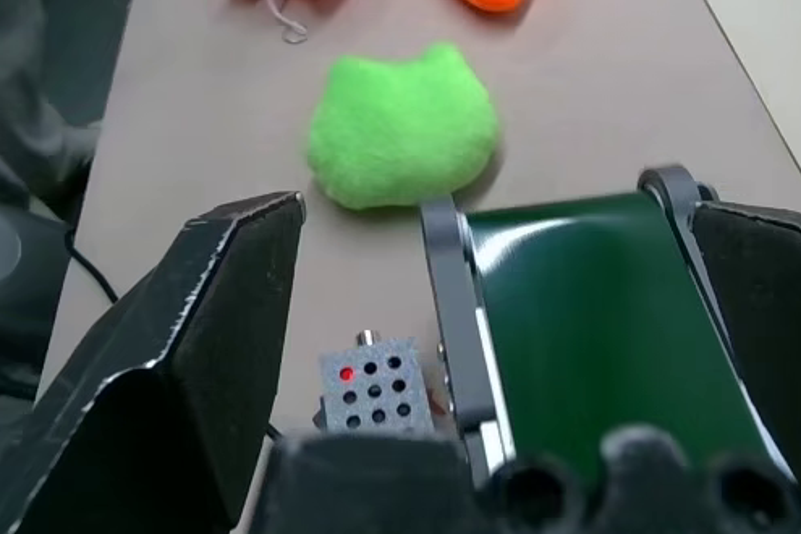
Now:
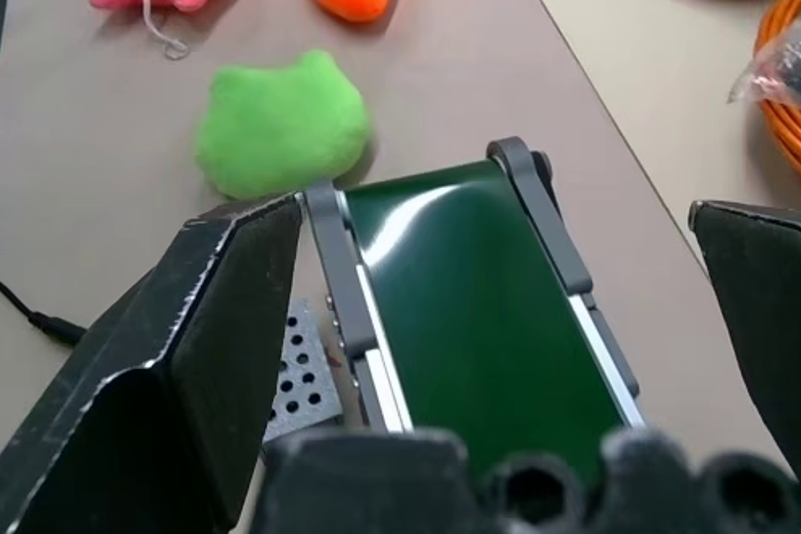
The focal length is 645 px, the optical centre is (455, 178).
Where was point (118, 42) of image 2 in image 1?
[240, 22]
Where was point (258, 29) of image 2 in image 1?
[382, 15]
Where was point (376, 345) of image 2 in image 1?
[493, 415]
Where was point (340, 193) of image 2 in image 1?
[462, 216]
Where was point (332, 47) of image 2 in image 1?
[461, 40]
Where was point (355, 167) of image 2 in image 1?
[476, 181]
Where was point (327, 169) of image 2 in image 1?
[446, 181]
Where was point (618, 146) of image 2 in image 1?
[793, 177]
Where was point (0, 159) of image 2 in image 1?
[113, 140]
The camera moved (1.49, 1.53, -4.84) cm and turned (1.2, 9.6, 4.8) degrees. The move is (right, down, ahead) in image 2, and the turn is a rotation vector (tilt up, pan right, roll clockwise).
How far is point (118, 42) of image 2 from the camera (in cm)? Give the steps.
Match in image 1: (240, 22)
Lens distortion: small
With the camera's turn undone = (240, 22) rotated by (-1.2, -9.6, -4.8) degrees = (100, 49)
Shift in x = 100 - 118 = -18 px
Pixels from centre = 100 - 455 = -355 px
Depth = (focal length × move right - pixels from centre × move ahead) / shift = (645 × 1.49 - (-355) × (-4.84)) / (-18) = (961.05 - 1718.2) / (-18) = -757.15 / (-18) = 42.1 cm
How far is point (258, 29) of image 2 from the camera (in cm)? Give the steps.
Match in image 1: (382, 15)
Lens distortion: small
With the camera's turn undone = (382, 15) rotated by (-1.2, -9.6, -4.8) degrees = (257, 35)
Shift in y = 35 - 29 = 6 px, too small to triangulate
Depth by eye ≈ 45.1 cm
